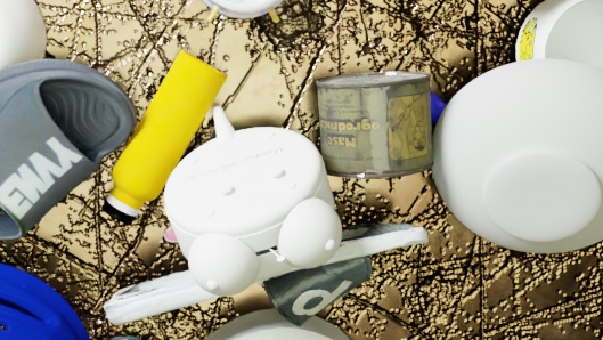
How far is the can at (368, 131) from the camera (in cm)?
82.9
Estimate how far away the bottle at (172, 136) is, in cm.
84.4
